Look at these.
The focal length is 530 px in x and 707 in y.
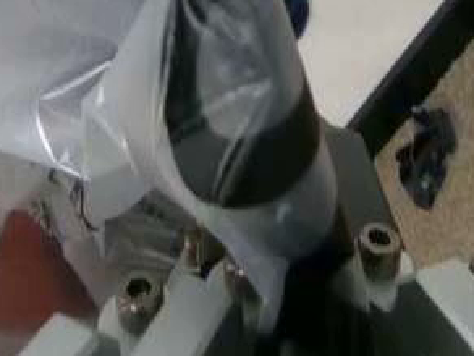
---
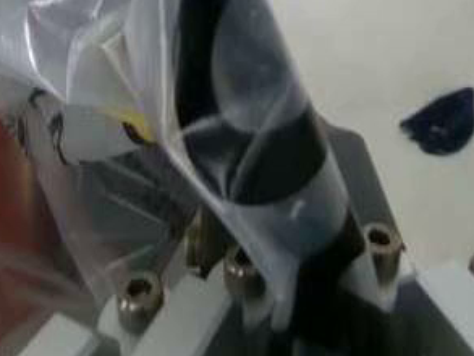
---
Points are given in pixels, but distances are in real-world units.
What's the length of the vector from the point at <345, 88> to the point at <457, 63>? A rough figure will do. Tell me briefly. Estimated: 9 cm.
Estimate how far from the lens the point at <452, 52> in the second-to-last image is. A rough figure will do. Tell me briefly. About 52 cm from the camera.
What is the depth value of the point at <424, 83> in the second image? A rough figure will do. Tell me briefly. Roughly 46 cm from the viewpoint.
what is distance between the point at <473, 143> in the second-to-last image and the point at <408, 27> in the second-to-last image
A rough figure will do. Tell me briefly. Roughly 10 cm in a straight line.
